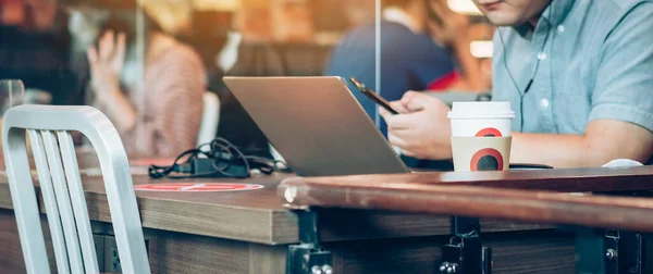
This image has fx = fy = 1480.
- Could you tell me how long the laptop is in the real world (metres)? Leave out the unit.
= 0.3
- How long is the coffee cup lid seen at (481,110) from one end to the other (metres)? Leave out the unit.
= 0.1
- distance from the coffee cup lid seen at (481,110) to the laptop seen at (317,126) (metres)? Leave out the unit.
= 0.3
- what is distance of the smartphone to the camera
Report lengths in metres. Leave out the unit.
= 2.3
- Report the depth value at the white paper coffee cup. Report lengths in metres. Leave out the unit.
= 2.0
